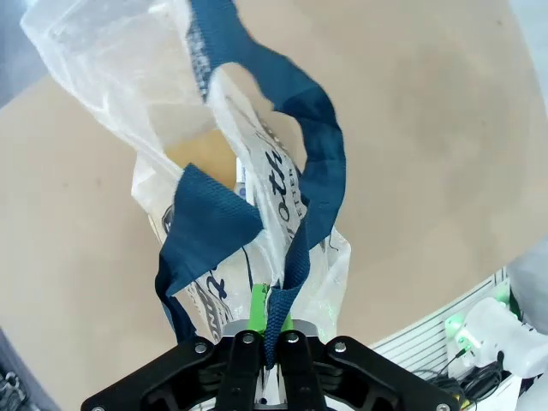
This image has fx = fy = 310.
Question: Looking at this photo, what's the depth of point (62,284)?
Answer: It's 39.2 centimeters away.

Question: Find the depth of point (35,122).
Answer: About 34.0 centimeters.

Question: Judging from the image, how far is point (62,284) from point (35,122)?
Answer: 25.2 centimeters or so.

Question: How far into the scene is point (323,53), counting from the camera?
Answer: 38.5 centimeters from the camera.

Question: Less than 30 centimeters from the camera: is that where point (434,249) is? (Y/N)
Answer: N.

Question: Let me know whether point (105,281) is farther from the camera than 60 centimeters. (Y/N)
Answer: N.

